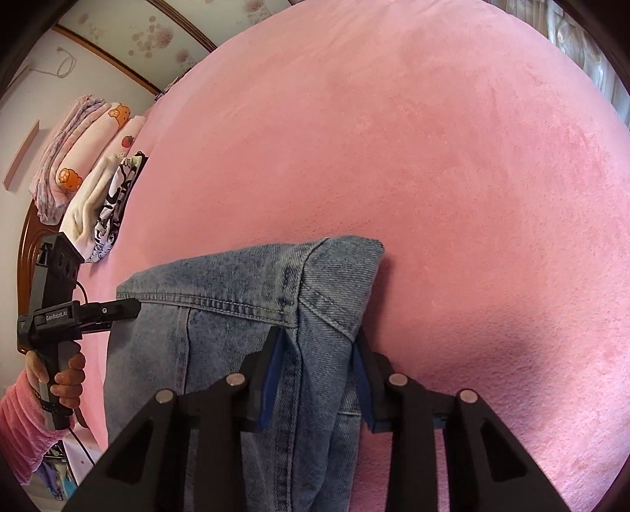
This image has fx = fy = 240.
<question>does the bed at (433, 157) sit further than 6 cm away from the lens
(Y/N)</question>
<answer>Y</answer>
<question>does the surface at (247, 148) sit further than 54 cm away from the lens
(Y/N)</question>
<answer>N</answer>
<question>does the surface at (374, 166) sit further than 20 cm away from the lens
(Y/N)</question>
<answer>N</answer>
